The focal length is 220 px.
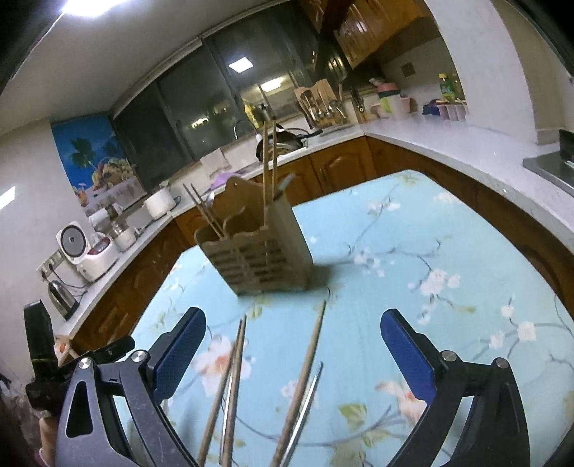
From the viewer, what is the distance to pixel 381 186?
0.47 metres

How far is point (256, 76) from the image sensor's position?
145.6 centimetres

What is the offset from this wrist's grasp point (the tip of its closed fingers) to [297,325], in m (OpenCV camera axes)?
(0.007, 0.063, 0.133)

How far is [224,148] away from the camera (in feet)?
5.28

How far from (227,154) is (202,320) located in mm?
1777

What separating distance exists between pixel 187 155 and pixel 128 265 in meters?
1.28

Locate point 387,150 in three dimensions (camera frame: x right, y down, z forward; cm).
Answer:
(41.2, -40.4, 81.3)

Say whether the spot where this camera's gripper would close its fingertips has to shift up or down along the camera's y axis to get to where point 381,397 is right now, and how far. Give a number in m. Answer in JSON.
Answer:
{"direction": "down", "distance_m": 0.096}

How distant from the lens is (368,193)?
47.1cm

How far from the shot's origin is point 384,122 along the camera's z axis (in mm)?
1043

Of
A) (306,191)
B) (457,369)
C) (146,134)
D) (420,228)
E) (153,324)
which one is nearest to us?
(457,369)

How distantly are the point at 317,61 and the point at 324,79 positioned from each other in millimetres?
366

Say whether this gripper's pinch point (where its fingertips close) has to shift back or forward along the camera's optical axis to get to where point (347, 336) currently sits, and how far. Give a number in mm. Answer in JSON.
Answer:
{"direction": "forward", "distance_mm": 91}

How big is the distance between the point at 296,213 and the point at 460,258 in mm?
382

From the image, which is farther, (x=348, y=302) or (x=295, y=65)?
(x=295, y=65)

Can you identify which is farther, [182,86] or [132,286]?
[182,86]

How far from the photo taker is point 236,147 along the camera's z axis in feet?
5.23

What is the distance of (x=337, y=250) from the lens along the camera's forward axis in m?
0.35

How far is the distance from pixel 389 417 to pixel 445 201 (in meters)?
0.36

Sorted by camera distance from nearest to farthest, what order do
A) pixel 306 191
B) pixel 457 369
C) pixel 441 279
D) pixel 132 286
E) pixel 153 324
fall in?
pixel 457 369, pixel 441 279, pixel 153 324, pixel 132 286, pixel 306 191

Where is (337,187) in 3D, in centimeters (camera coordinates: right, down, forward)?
(26.2, -33.1, 120.5)

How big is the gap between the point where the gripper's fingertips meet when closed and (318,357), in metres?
0.12

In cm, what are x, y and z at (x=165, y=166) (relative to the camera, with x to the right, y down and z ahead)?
(-123.3, -77.5, 181.8)

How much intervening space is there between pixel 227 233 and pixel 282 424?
23.8cm

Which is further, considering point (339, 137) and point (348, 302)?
point (339, 137)

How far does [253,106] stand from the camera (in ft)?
4.95

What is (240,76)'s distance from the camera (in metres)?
1.45
